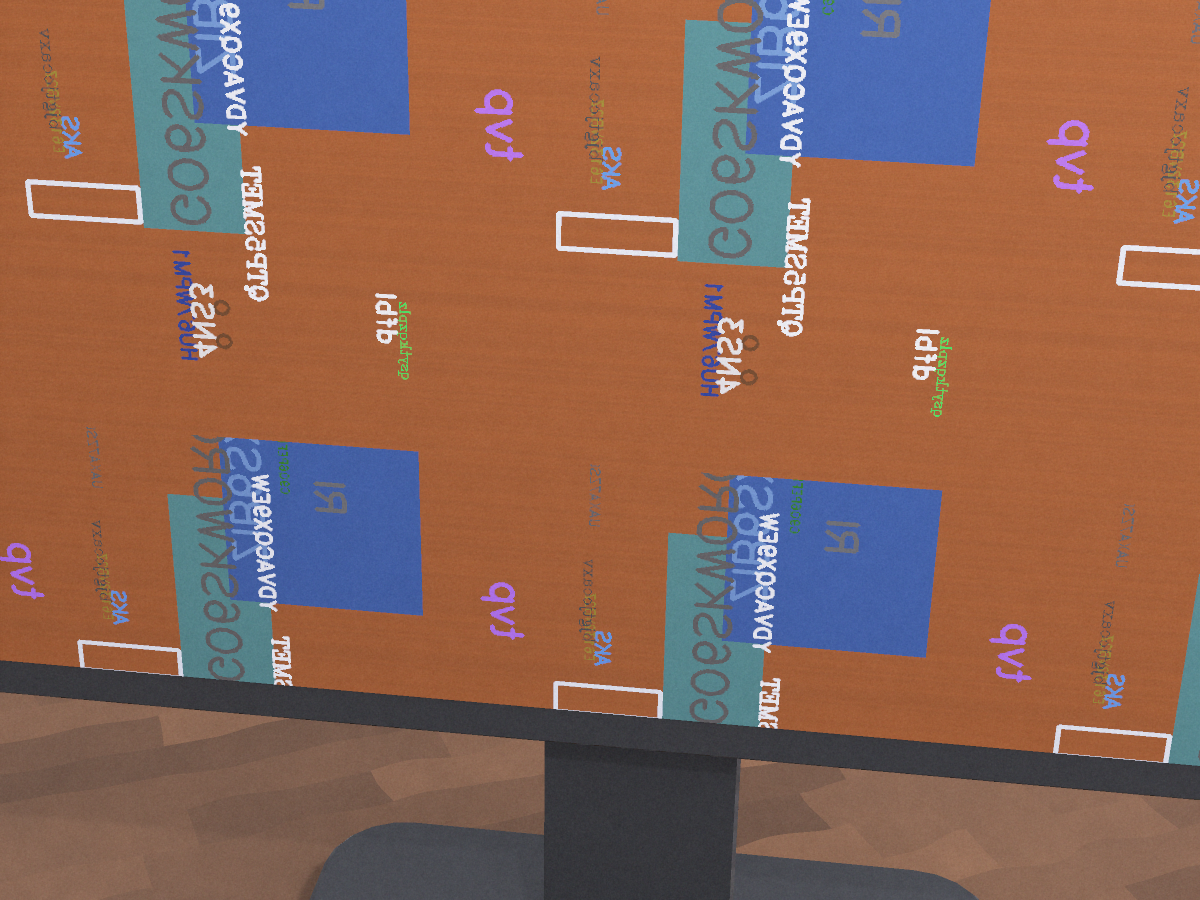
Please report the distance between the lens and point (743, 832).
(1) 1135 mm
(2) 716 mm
2
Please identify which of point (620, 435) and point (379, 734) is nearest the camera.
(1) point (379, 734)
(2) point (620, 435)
2
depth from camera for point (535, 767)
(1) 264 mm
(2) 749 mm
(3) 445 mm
2
